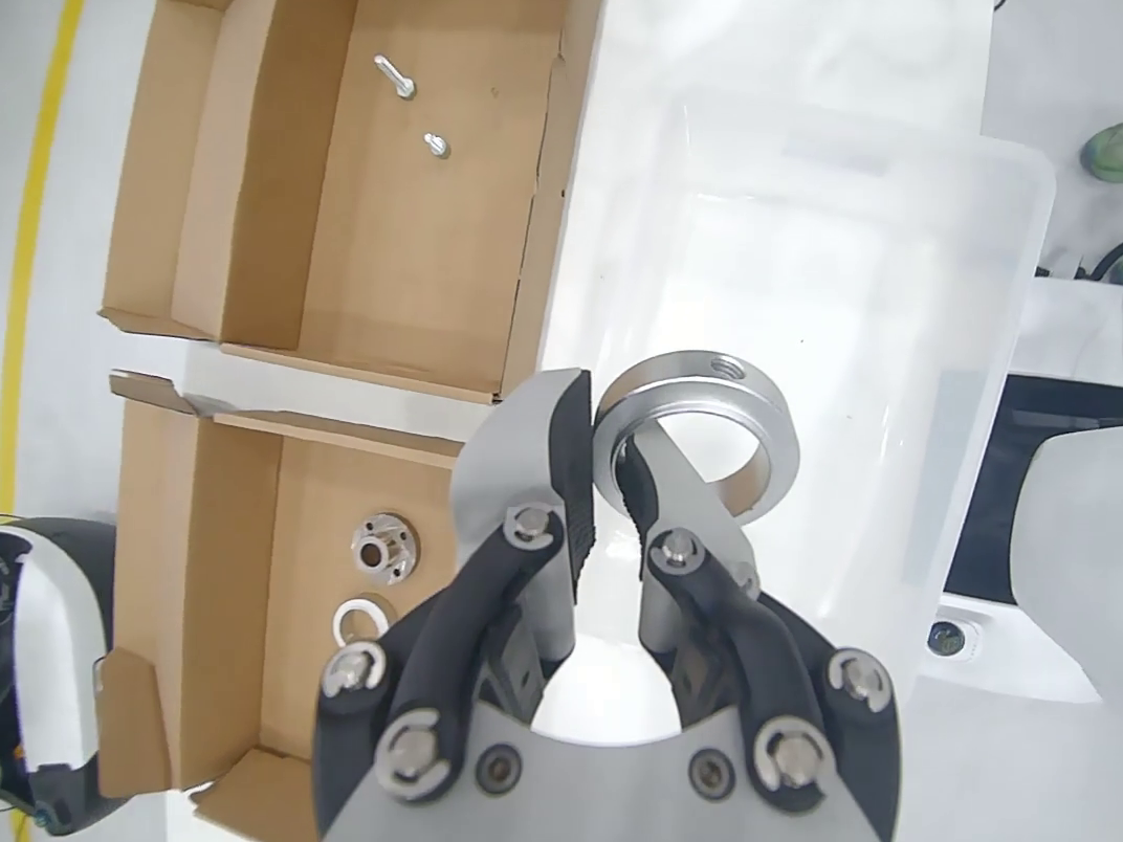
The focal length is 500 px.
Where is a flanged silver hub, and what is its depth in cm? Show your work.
Location: (383, 547)
Edges: (363, 571), (408, 526)
Size in pixels = √((408 - 363)² + (571 - 526)²) = 64 px
Actual size ≈ 4.6 cm
Depth = focal length · actual size / size in pixels = 500 · 4.6 / 64 = 35.9 cm
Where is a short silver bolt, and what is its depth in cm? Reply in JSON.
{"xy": [434, 143], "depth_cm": 36.2}
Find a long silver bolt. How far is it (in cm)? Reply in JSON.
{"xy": [395, 76], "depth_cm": 35.8}
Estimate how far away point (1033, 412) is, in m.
0.66
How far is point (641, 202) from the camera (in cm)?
35.6
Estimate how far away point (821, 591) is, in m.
0.34
